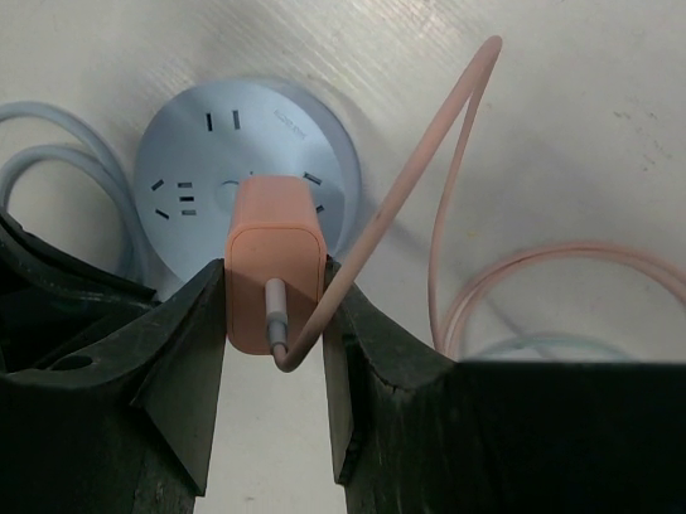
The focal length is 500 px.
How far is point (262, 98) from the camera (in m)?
0.201
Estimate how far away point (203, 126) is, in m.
0.212
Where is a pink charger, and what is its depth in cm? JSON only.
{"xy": [275, 242], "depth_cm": 13.1}
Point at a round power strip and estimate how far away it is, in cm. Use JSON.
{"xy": [230, 130], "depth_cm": 20.8}
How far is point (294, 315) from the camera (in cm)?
9.7
